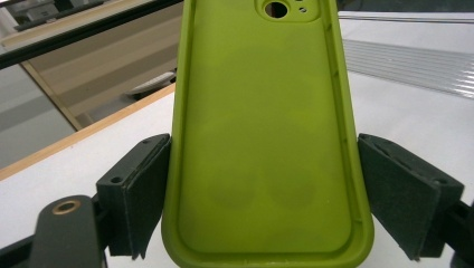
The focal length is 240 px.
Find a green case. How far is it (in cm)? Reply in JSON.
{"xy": [267, 204], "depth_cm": 8.9}
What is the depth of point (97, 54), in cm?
122.4
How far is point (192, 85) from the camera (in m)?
0.102
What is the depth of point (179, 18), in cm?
136.7
